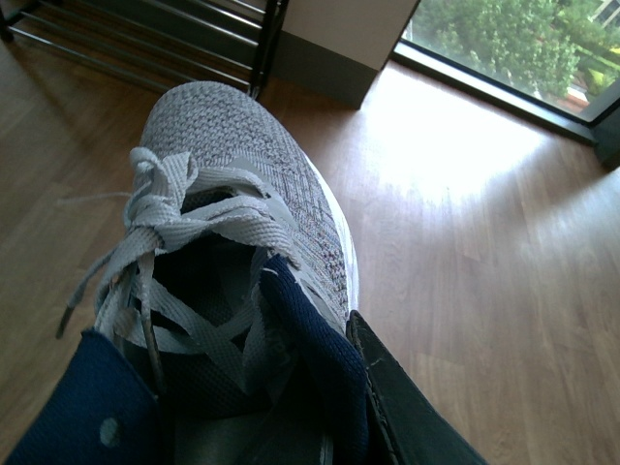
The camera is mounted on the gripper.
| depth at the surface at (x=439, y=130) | 44.5 in |
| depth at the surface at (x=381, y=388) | 2.6 in |
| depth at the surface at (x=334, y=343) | 2.5 in |
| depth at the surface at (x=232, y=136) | 5.8 in |
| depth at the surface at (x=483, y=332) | 30.1 in |
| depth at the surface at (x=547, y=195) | 44.4 in |
